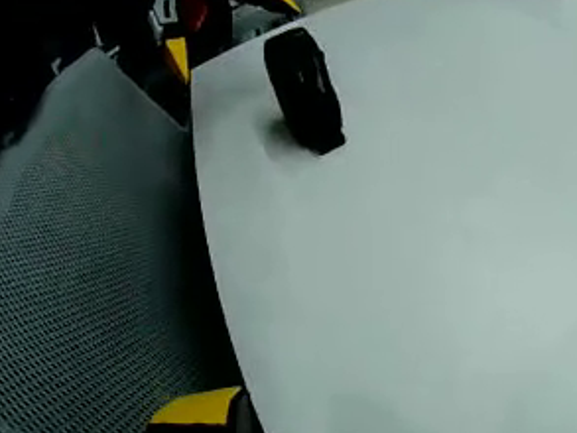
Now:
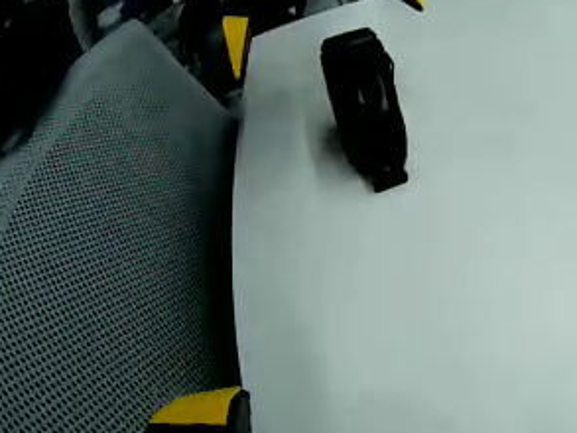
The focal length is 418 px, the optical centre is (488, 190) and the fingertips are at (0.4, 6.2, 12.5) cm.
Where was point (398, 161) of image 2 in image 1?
[336, 129]
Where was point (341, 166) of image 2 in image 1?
[288, 144]
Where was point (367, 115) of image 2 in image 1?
[306, 94]
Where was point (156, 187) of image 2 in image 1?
[129, 184]
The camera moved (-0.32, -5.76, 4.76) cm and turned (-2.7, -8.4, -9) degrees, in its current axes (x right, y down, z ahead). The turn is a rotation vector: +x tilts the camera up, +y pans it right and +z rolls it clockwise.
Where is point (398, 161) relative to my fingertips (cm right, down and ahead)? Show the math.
In image 1: (336, 129)
Lens distortion: too large to triangulate
Estimated depth ≈ 27.2 cm
Right of the camera = (x - centre x) × depth / focal length = (398 - 488) × 27.2 / 418 = -5.9 cm
Down from the camera = (y - centre y) × depth / focal length = (161 - 190) × 27.2 / 418 = -1.9 cm
Offset = (right, down, depth) - fingertips = (-5.9, -1.9, 27.2) - (0.4, 6.2, 12.5) = (-6.3, -8.1, 14.7) cm
Is that point where the fingertips would close? no
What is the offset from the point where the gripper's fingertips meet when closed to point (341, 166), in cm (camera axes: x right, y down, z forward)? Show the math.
In image 1: (288, 144)
Lens distortion: too large to triangulate
Estimated depth ≈ 29.1 cm
Right of the camera ≈ -10.7 cm
Down from the camera ≈ -1.8 cm
Offset = (right, down, depth) - fingertips = (-10.7, -1.8, 29.1) - (0.4, 6.2, 12.5) = (-11.1, -8.0, 16.6) cm
Is that point where the fingertips would close? no
